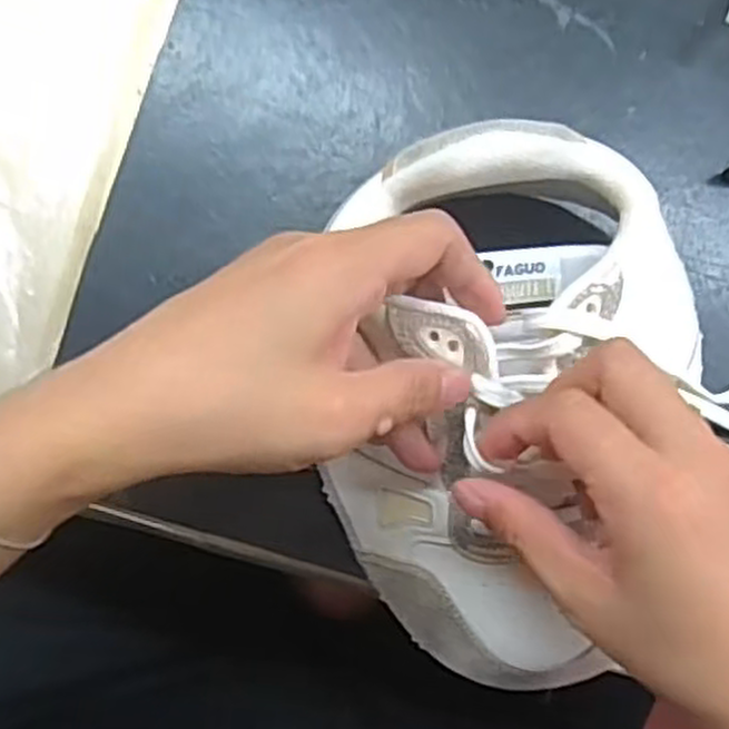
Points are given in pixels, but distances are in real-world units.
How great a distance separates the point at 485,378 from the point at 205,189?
0.451ft

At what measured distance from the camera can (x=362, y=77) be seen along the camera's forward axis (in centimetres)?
35.8

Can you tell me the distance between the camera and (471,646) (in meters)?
0.33

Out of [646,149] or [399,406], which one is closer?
[399,406]

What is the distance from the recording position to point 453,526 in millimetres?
319

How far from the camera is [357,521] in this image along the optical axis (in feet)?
1.09

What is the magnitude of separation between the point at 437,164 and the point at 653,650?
0.17 meters

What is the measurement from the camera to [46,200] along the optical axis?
363 mm

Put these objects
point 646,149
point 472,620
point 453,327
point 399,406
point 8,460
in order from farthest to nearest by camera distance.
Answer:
point 646,149
point 472,620
point 453,327
point 399,406
point 8,460

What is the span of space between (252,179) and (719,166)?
0.642 feet

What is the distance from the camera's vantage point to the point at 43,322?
0.35 m

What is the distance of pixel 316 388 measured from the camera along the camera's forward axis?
24.0 cm

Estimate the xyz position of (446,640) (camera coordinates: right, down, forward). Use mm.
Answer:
(33, 110, 336)

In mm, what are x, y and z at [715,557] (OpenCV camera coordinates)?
(99, 54, 235)

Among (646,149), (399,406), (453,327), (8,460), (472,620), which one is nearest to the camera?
(8,460)

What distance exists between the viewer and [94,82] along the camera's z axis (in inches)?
14.58

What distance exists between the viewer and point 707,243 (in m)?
0.36

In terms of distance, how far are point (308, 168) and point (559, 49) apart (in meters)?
0.12

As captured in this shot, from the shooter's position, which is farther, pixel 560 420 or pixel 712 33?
pixel 712 33

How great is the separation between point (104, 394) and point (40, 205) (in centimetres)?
15.7

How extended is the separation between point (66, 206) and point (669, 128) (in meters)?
0.25

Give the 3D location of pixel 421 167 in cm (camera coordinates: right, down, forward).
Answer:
(1.9, -6.3, 28.6)

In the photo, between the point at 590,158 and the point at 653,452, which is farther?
the point at 590,158
